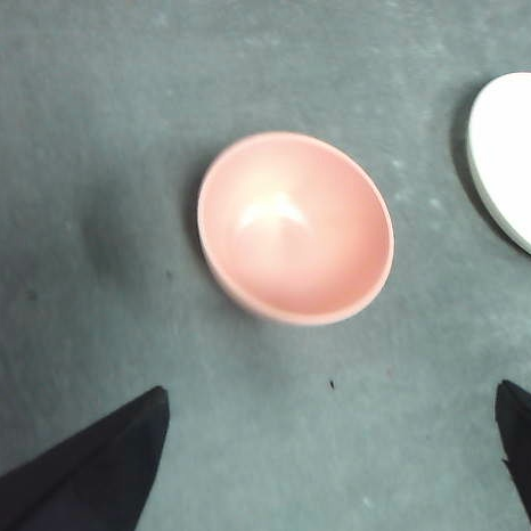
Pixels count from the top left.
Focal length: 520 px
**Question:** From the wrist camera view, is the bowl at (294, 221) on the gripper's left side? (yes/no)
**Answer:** Yes

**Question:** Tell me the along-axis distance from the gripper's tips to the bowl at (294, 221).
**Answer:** Around 24.0 centimeters

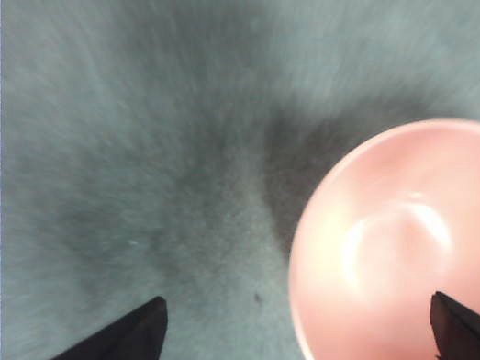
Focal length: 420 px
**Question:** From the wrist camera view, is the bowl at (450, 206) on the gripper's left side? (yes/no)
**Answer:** No

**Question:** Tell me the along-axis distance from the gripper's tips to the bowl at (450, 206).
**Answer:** Around 7.7 centimeters

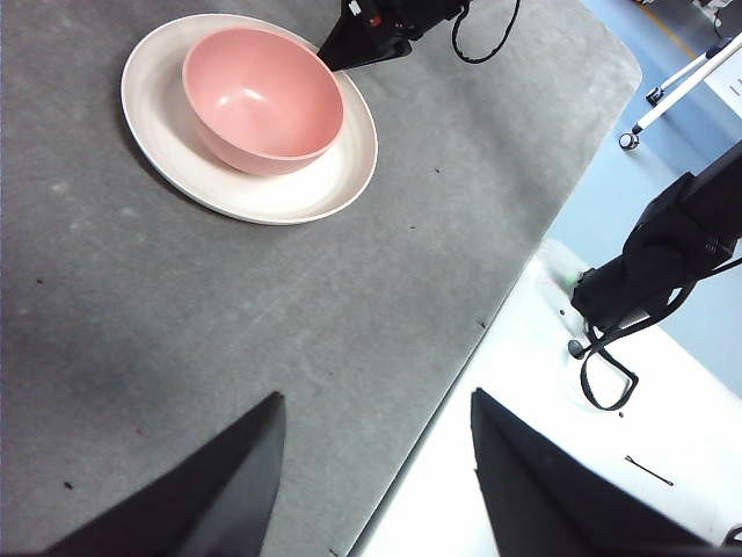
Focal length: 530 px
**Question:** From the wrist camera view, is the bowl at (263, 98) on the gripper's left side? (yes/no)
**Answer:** Yes

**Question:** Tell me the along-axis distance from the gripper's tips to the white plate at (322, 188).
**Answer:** Around 34.3 centimeters

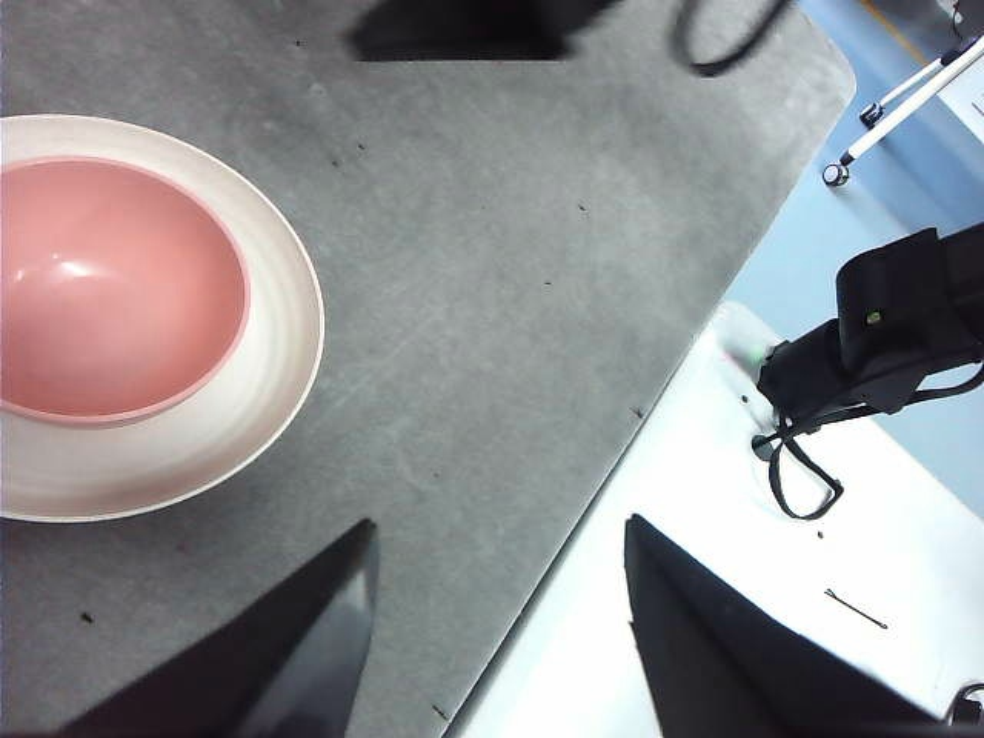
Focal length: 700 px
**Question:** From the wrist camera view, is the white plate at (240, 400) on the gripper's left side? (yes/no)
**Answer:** Yes

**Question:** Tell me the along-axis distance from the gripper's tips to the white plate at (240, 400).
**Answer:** Around 16.1 centimeters

